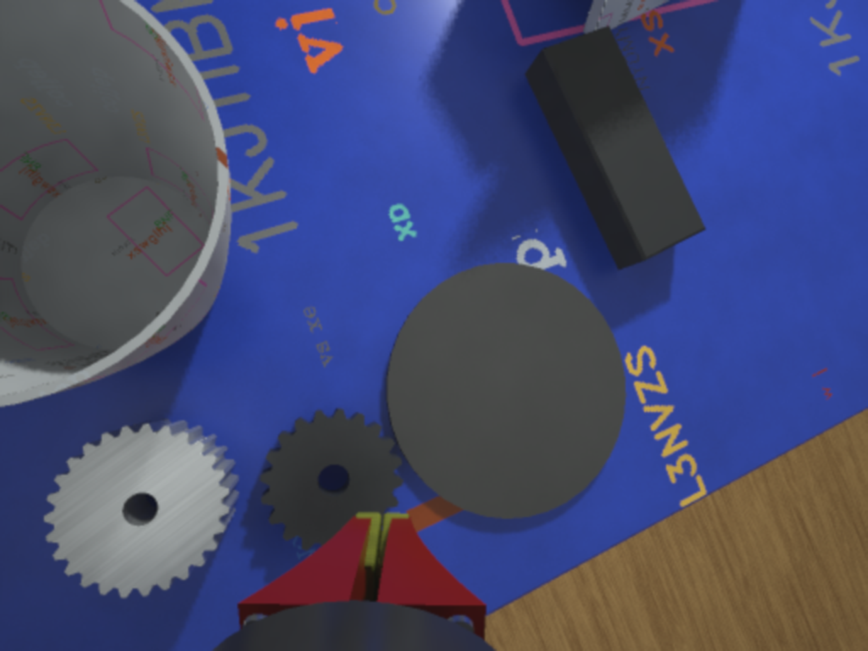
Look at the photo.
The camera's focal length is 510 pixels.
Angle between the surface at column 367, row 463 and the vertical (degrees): 90
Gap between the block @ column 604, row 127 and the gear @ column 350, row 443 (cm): 12.2
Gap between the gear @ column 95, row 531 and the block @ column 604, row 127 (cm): 17.3
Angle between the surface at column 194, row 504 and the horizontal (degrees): 0
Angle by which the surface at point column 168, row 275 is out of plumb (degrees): 90
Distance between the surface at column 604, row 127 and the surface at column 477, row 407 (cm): 12.4
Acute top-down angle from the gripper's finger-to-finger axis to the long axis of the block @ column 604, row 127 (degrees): 63
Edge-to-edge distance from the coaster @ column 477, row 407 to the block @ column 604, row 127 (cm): 2.1
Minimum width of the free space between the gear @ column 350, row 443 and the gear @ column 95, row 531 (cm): 0.8
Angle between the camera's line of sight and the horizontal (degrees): 75
